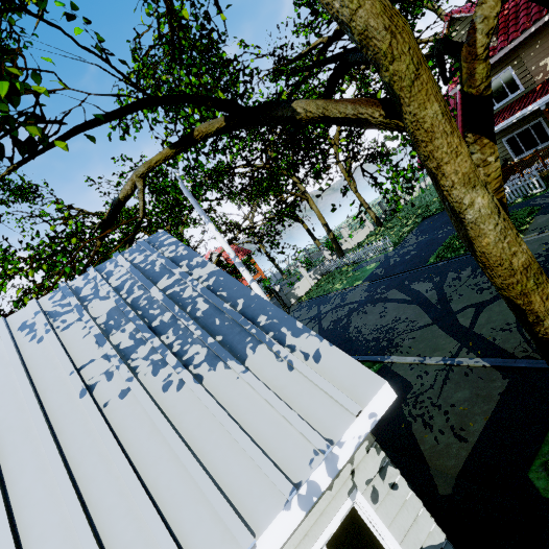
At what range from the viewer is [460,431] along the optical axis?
6.55 m

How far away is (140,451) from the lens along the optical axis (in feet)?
10.9

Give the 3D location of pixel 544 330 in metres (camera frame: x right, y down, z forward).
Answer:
(3.34, 0.69, 4.05)

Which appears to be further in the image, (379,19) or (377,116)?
(377,116)

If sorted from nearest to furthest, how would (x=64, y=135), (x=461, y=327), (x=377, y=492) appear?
(x=377, y=492) → (x=64, y=135) → (x=461, y=327)

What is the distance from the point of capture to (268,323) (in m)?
4.27

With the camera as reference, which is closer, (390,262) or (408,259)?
(408,259)

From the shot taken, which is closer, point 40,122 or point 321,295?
point 40,122

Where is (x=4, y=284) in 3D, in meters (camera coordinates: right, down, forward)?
(-5.64, 0.21, 7.13)

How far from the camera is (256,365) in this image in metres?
3.84

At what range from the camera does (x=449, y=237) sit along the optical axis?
1781cm

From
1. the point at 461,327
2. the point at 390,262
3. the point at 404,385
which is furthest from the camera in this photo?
the point at 390,262

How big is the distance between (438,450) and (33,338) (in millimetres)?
7276

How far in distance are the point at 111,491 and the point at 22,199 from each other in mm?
18398

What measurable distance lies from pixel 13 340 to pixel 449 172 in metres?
6.09

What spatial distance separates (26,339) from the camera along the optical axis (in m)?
4.75

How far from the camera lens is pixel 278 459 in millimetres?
3067

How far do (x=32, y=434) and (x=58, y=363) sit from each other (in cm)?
91

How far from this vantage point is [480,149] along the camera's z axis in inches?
154

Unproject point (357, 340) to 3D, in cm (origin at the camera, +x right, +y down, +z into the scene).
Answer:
(350, 278, 1394)

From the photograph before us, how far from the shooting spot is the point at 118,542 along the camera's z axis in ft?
9.20

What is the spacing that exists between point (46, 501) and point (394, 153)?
10.6m

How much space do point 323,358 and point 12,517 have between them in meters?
3.27
